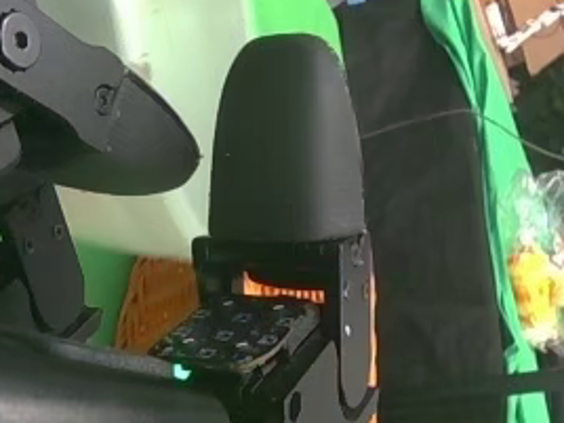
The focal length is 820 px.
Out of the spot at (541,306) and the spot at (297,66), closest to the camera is the spot at (297,66).
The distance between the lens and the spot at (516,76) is 2403 millimetres.
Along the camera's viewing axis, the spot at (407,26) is 1325 millimetres out.
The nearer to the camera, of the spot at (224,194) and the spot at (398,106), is the spot at (224,194).
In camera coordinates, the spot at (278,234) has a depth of 151 millimetres.
